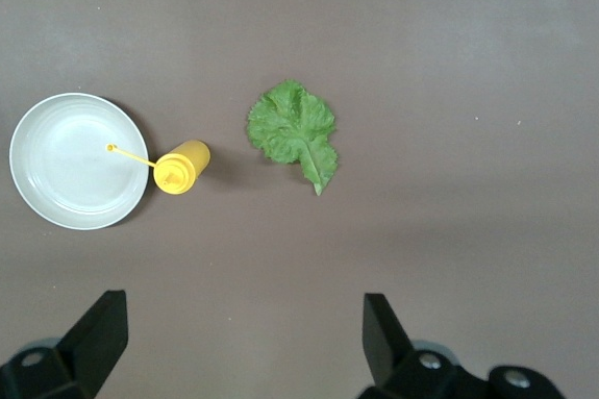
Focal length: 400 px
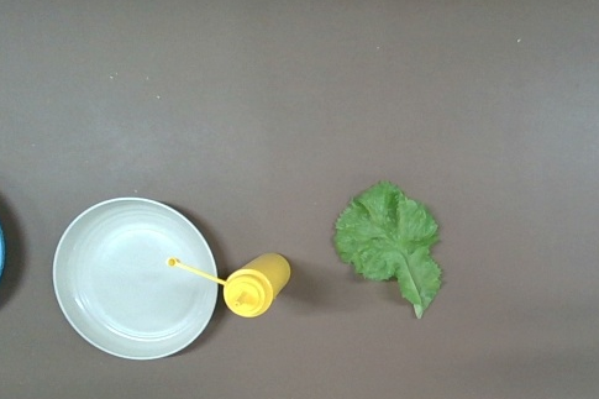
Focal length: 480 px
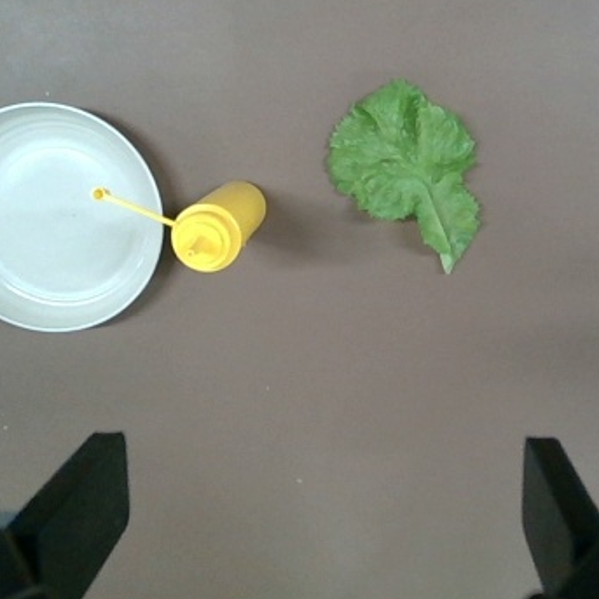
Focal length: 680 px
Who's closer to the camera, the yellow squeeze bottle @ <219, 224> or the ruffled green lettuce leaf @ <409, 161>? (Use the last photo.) yellow squeeze bottle
